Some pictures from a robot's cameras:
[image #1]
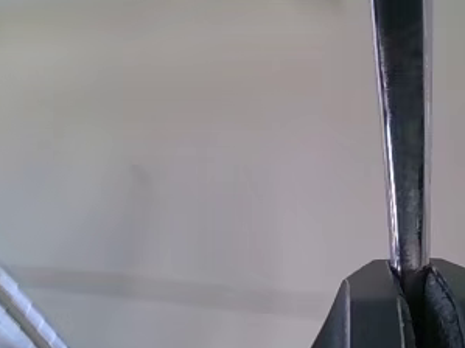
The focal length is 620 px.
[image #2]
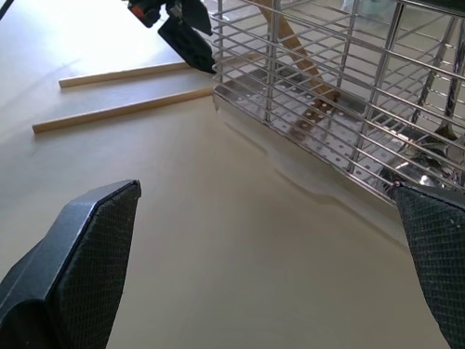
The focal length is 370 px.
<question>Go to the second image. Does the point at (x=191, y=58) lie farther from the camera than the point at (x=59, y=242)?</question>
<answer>yes</answer>
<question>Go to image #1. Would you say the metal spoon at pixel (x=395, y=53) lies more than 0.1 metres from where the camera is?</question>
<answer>no</answer>
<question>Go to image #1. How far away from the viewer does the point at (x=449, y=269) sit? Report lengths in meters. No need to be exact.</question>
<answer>I'd estimate 0.08 metres.</answer>
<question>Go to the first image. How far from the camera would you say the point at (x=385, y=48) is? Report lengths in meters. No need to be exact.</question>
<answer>It's roughly 0.08 metres from the lens.</answer>
